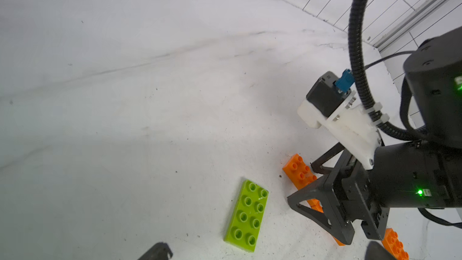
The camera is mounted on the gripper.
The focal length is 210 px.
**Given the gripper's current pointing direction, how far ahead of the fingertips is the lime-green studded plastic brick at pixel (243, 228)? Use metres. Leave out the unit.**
0.082

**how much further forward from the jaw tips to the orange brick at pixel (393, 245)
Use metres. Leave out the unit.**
0.152

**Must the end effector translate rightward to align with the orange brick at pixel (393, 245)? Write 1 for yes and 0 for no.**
1

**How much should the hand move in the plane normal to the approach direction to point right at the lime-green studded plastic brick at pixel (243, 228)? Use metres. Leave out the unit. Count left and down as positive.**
0.014, 0.085

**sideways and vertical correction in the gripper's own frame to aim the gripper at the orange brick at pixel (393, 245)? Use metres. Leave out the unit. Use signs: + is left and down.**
-0.214, 0.205

